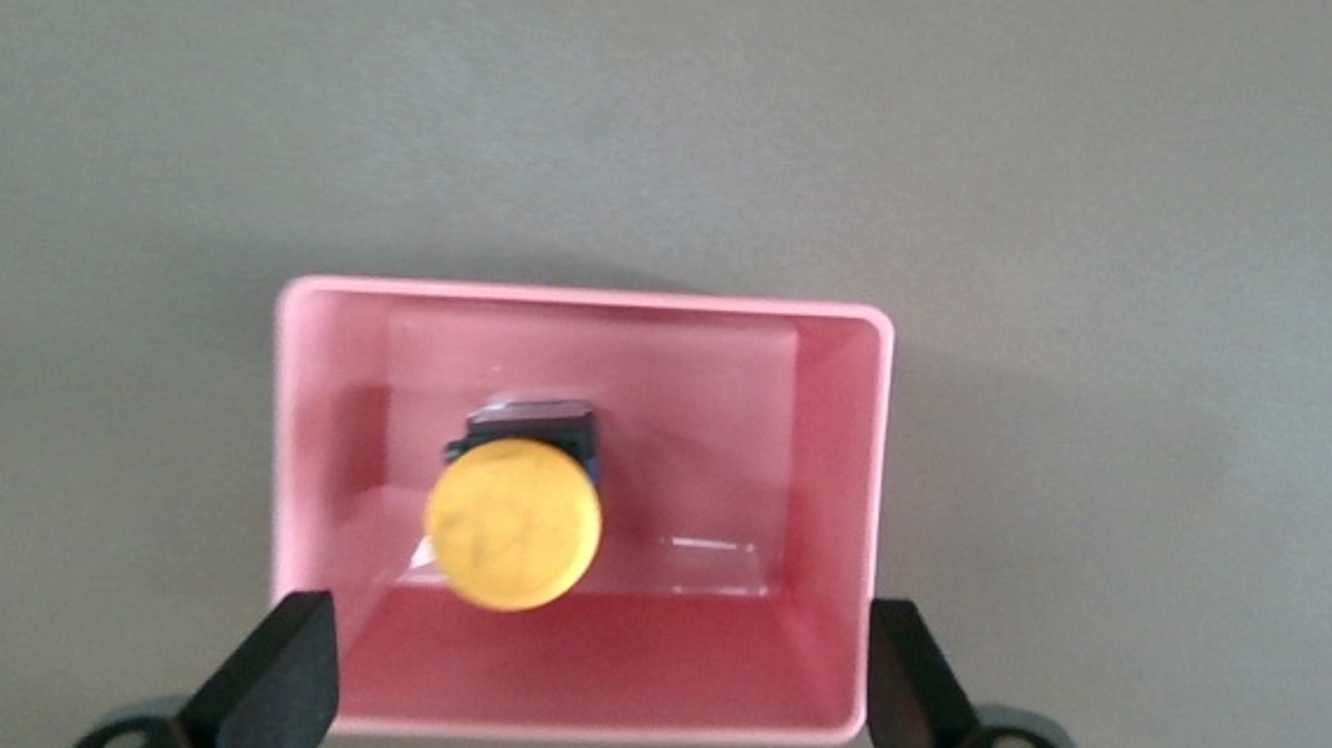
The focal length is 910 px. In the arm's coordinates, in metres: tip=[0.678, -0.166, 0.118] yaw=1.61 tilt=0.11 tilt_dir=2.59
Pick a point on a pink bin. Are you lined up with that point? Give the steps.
Pink bin: pixel (713, 625)
Spot straight below the gripper: (609, 469)
Error right in the picture ≈ 0.031 m
Error up in the picture ≈ -0.046 m
Picture right, in the arm's axes = (cos(yaw), sin(yaw)) = (cos(1.61), sin(1.61)) = (-0.039, 0.999)
Picture up, in the arm's axes = (-sin(yaw), cos(yaw)) = (-0.999, -0.039)
Move = error right * picture right + error up * picture up = 0.031 * (-0.039, 0.999) + (-0.046) * (-0.999, -0.039) = (0.045, 0.033) m
New position = tip + move = (0.678, -0.166) + (0.045, 0.033) = (0.723, -0.133) m
Distance to move = sqrt(0.045^2 + 0.033^2) = 0.056 m
Lined up (within 0.02 m)? 0.056 >= 0.02, so no
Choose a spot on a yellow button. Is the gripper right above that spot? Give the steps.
Yellow button: pixel (515, 508)
Spot straight below the gripper: (609, 469)
Error right in the picture ≈ -0.022 m
Error up in the picture ≈ 0.010 m (as if seen from straight overhead; perspective puts the point's pixel below the landing spot)
Picture right, in the arm's axes = (cos(yaw), sin(yaw)) = (cos(1.61), sin(1.61)) = (-0.039, 0.999)
Picture up, in the arm's axes = (-sin(yaw), cos(yaw)) = (-0.999, -0.039)
Move = error right * picture right + error up * picture up = -0.022 * (-0.039, 0.999) + 0.010 * (-0.999, -0.039) = (-0.009, -0.022) m
New position = tip + move = (0.678, -0.166) + (-0.009, -0.022) = (0.669, -0.188) m
Distance to move = sqrt((-0.009)^2 + (-0.022)^2) = 0.024 m
Lined up (within 0.02 m)? 0.024 >= 0.02, so no
